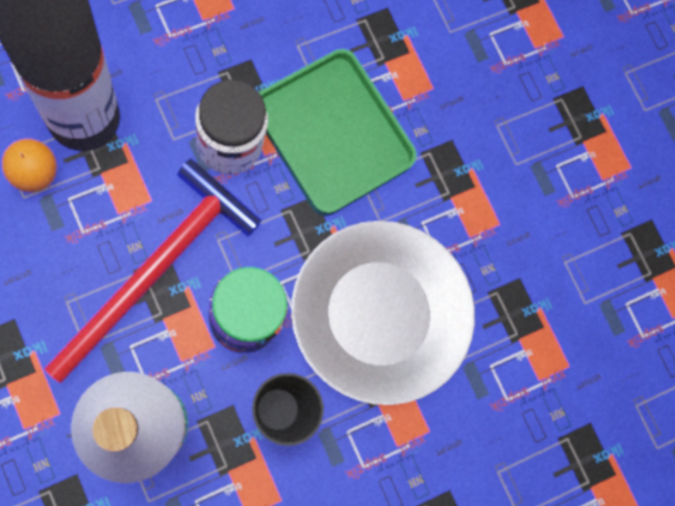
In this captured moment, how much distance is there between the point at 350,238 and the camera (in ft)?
2.726

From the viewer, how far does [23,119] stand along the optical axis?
80.8cm

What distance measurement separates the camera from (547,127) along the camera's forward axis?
92.9 cm

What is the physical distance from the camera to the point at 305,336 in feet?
2.603

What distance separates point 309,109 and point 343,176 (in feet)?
0.308

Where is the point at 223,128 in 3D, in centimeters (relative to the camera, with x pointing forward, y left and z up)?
(74.9, 12.2, 13.1)

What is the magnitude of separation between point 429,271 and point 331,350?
0.495 feet

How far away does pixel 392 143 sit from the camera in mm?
883

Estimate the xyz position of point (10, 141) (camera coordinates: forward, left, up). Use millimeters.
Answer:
(799, 384, 132)

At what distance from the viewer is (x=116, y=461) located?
49.3cm

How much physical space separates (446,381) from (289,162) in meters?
0.312

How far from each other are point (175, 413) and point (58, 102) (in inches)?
13.76

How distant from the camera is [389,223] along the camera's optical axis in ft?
2.754

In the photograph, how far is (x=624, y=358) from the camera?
0.878 meters

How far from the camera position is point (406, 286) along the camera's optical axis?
844mm

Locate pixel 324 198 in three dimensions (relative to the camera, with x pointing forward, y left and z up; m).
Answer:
(0.851, 0.016, 0.065)
